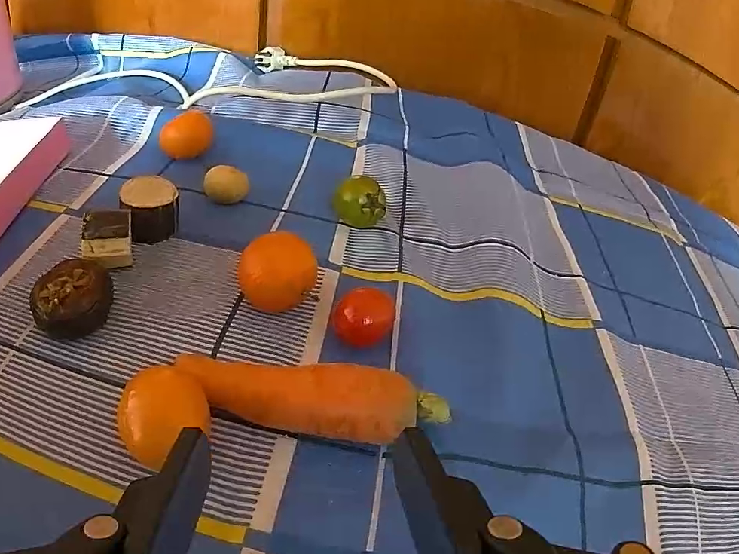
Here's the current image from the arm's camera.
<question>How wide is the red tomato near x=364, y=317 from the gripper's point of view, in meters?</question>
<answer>Approximately 0.029 meters</answer>
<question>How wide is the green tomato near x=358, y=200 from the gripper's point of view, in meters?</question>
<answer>Approximately 0.034 meters</answer>
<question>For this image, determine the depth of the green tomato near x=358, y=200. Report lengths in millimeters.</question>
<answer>Approximately 273 millimeters</answer>
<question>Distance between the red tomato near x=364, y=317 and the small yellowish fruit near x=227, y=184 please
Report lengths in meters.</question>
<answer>Approximately 0.136 meters</answer>
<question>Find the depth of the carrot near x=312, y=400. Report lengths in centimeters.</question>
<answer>Approximately 16.9 centimeters</answer>
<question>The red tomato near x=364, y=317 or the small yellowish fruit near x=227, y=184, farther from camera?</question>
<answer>The small yellowish fruit</answer>
